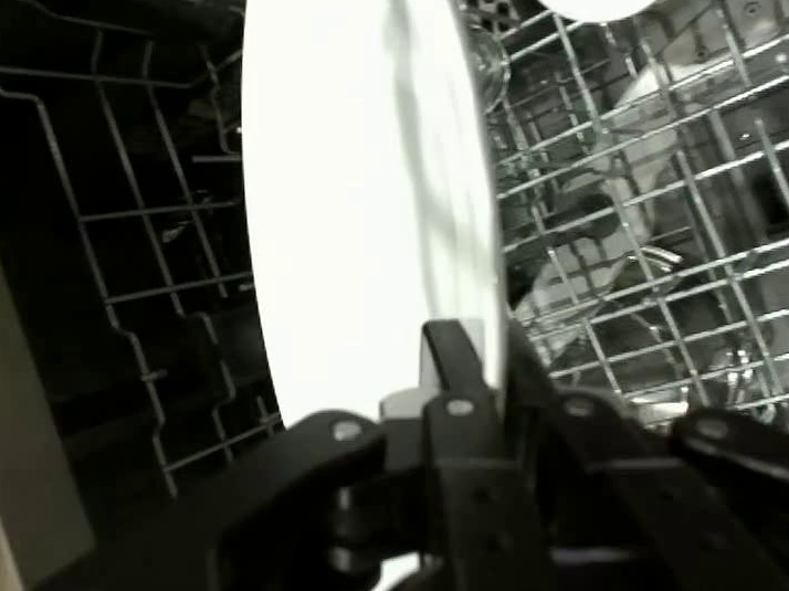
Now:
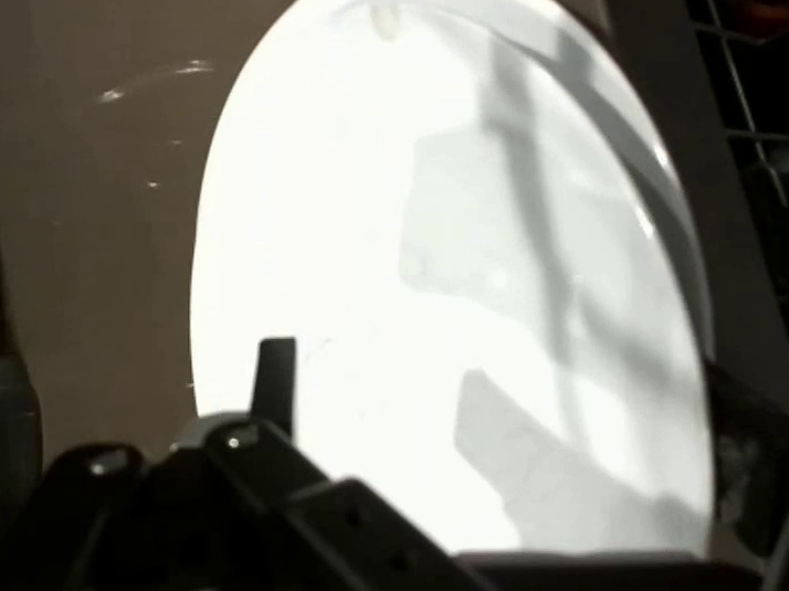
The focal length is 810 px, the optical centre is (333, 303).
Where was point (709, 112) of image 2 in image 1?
[26, 375]
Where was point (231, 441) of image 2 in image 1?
on the gripper
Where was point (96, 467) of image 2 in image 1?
on the gripper
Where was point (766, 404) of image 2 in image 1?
on the gripper
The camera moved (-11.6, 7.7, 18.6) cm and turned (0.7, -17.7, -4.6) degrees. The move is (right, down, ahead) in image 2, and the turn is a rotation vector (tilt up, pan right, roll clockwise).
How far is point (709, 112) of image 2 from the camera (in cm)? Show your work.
In image 1: (26, 375)
Lens distortion: small
Corrected for the turn = (26, 375) rotated by (-0.7, 17.7, 4.6) degrees = (285, 366)
Disparity in x = 285 - 709 = -424 px
Pixels from centre = 285 - 333 = -48 px
Depth = (focal length * move right - pixels from centre * move ahead) / disparity = (810 * (-11.6) - (-48) * 18.6) / (-424) = (-9396 - (-892.8)) / (-424) = -8503.2 / (-424) = 20.1 cm
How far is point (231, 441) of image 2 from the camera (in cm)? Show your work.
In image 1: it moves with the camera, so can't triangulate
Depth by eye ~ 12.0 cm
